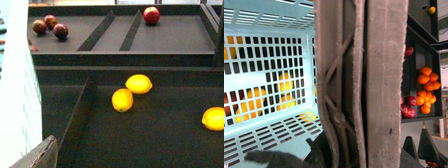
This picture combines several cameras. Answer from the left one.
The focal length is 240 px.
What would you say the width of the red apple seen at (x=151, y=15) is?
0.10 m

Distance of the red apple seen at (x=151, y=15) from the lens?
1.37 m

